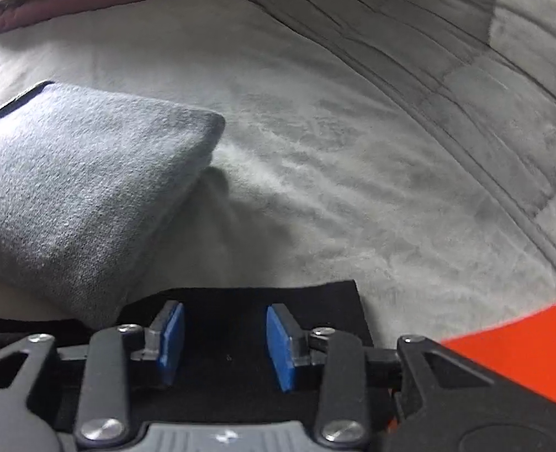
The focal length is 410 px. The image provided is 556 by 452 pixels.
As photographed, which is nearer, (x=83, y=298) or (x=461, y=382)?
(x=461, y=382)

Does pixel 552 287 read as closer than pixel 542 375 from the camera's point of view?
No

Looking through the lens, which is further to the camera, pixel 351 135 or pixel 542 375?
pixel 351 135

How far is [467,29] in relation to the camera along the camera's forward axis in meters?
0.30

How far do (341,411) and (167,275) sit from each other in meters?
0.14

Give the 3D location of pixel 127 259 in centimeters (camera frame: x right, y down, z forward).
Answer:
(-6.6, 1.5, 17.3)

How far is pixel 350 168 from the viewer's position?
0.814 ft

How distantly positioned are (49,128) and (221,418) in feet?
0.56

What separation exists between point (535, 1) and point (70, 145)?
1.146 ft

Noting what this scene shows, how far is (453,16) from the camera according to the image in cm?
31.4

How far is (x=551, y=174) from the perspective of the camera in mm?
234

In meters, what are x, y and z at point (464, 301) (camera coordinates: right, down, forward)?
(0.095, 0.038, 0.190)

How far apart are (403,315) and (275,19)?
358 mm

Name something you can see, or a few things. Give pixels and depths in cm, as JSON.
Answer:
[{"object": "folded grey cloth", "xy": [66, 188], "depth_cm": 17.0}, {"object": "black sleeve", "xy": [242, 314], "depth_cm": 17.9}]

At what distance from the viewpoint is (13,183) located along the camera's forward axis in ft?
0.56

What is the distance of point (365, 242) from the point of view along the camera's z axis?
214 millimetres

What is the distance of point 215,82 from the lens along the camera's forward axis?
31.6cm

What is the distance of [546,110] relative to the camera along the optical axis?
9.49 inches
